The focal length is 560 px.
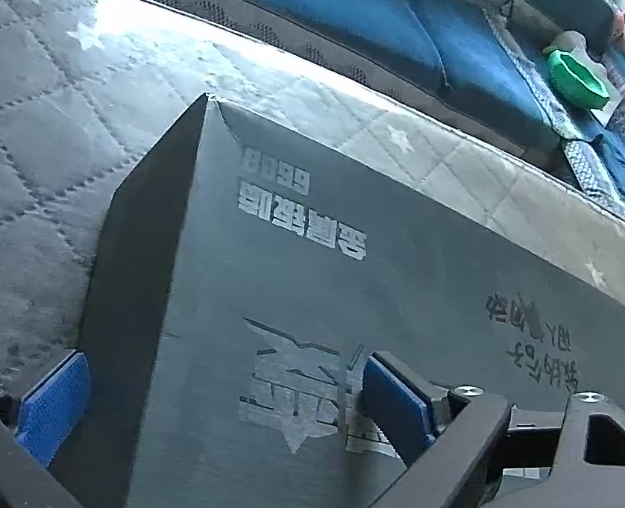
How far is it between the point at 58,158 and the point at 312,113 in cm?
16.6

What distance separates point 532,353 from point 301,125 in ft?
0.623

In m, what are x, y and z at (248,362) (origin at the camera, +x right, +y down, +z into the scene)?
(-0.015, 0.026, 0.131)

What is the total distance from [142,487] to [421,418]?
6.0cm

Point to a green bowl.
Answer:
[579,77]

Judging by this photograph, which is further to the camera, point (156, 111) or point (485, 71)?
point (485, 71)

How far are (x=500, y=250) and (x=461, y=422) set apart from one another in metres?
0.137

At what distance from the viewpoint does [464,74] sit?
54.83 inches

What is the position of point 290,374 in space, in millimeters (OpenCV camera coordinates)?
(-5, 30, 136)

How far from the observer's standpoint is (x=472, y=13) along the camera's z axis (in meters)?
1.803

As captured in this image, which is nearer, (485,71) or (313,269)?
(313,269)

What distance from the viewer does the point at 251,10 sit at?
1058 mm

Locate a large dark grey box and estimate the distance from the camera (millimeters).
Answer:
(374,266), 171 millimeters

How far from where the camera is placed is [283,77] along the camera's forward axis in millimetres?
338

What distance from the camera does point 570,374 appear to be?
0.677ft

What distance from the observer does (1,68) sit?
22.3cm

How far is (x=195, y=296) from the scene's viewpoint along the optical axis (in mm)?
132

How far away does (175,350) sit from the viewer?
12.2 cm
